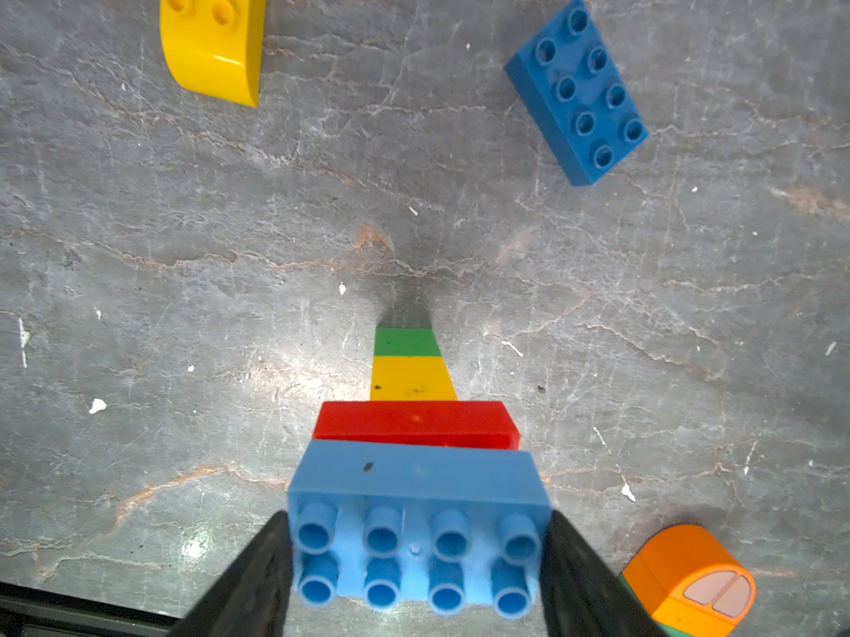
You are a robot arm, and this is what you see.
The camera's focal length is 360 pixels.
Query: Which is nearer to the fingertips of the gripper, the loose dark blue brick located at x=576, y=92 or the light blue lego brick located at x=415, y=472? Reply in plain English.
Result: The light blue lego brick sits closer.
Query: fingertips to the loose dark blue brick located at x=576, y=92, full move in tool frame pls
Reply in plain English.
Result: Go 68 mm right, 101 mm up and 115 mm forward.
